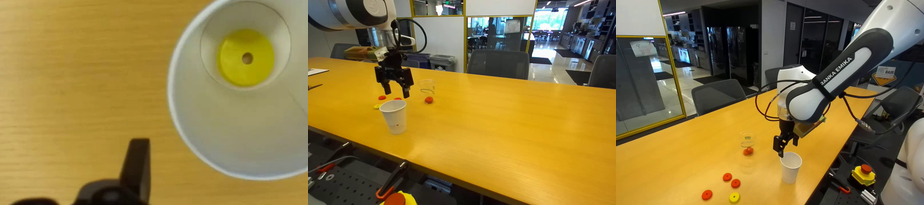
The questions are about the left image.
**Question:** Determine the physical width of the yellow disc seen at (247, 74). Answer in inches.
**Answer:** about 1.5 in

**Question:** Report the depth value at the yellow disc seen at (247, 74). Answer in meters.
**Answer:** about 0.282 m

